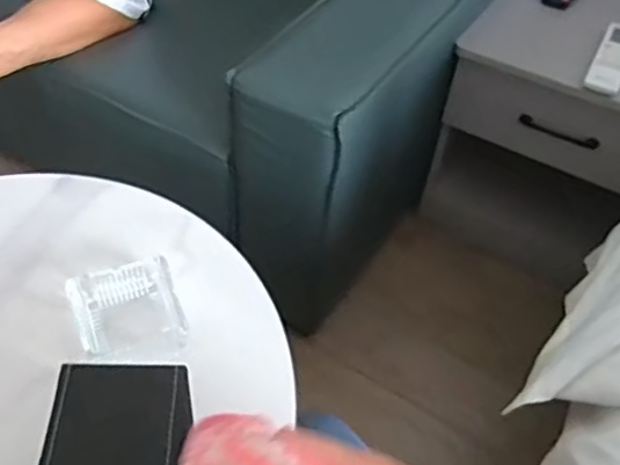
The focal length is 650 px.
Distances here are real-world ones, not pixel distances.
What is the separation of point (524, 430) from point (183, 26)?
1110 millimetres

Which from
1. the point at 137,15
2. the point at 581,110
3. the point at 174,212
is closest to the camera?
the point at 174,212

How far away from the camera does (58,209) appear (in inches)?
29.66

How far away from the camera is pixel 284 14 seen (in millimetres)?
1487

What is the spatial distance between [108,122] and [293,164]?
41.6 centimetres

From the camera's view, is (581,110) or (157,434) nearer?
(157,434)

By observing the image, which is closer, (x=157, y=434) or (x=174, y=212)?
(x=157, y=434)

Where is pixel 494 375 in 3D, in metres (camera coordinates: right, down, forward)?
(0.346, 0.274, 1.298)

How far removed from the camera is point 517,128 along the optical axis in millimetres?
1128

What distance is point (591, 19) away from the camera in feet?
3.833

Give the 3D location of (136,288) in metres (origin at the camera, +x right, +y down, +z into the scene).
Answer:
(-0.184, 0.058, 0.662)

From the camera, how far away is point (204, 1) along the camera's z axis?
1.483 meters

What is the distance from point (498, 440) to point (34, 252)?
2.758 ft

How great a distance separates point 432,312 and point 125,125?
0.709 metres

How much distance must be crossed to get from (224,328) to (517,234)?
78.8 cm

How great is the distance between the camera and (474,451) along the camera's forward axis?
3.687 ft

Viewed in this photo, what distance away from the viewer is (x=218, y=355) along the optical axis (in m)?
0.630

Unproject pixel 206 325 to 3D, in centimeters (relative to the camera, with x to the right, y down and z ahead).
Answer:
(-10.7, 9.3, 64.5)

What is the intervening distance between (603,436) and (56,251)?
1.971 feet

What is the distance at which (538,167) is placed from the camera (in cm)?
116.1

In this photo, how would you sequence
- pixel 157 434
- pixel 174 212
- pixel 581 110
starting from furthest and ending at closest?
pixel 581 110 → pixel 174 212 → pixel 157 434

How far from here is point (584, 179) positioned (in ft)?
3.670
